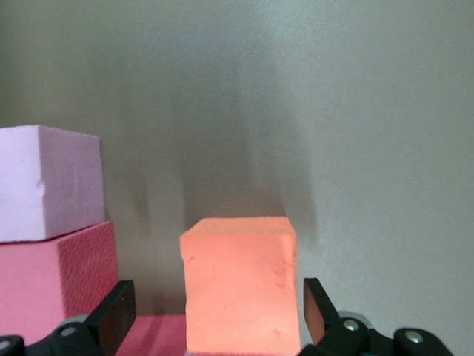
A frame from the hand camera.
[request] What side-to-side motion aligns the claw with the orange block at pixel [241, 285] (inches)? Answer in JSON. Use signs: + is right.
[reply] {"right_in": 0.5}
